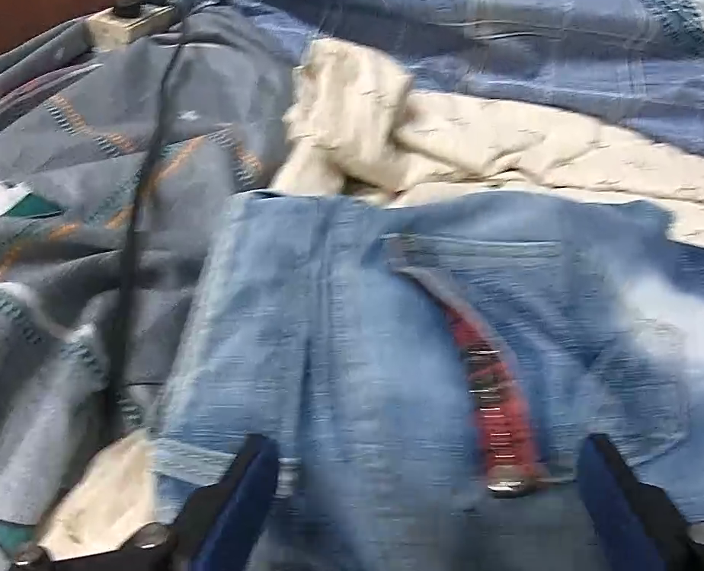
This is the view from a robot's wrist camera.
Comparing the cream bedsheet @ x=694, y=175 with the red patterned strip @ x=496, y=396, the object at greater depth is the cream bedsheet.
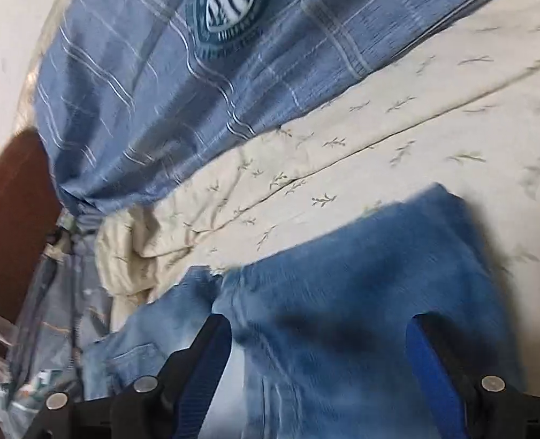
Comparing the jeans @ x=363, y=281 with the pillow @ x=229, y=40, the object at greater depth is the pillow.
